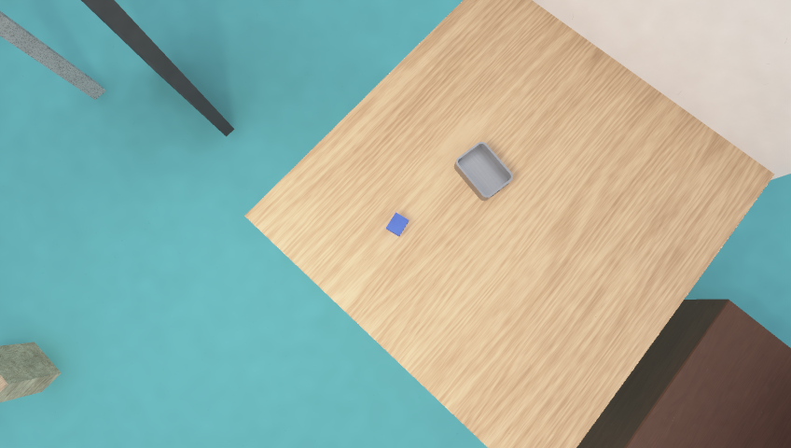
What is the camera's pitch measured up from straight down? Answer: 12°
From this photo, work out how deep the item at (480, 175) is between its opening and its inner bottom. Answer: 2.4 centimetres
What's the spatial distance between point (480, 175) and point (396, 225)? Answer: 23.4 centimetres
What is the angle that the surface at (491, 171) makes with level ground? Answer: 0°
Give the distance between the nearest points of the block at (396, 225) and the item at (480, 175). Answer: 16.6 centimetres
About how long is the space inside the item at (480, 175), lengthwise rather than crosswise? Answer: 10.8 centimetres
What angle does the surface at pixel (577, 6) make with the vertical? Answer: 0°
